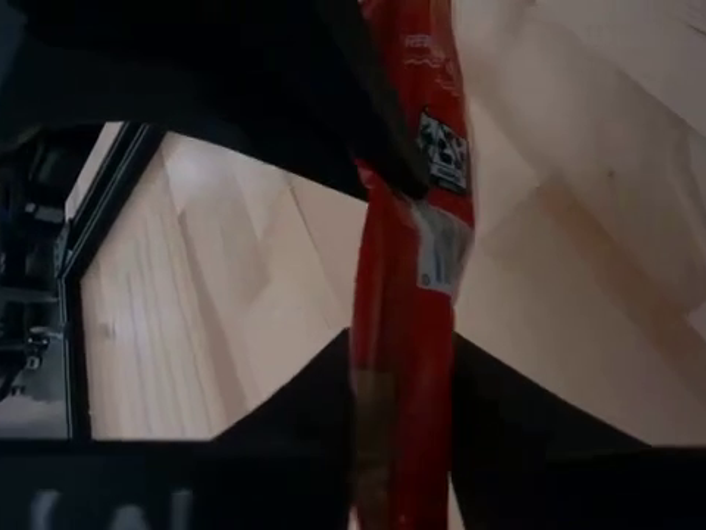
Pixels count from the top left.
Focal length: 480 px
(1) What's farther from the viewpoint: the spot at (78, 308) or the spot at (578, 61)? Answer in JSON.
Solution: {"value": "spot at (78, 308)"}
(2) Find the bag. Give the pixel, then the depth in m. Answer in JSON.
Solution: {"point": [400, 295], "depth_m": 0.083}
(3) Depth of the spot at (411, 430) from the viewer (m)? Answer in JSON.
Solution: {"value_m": 0.077}
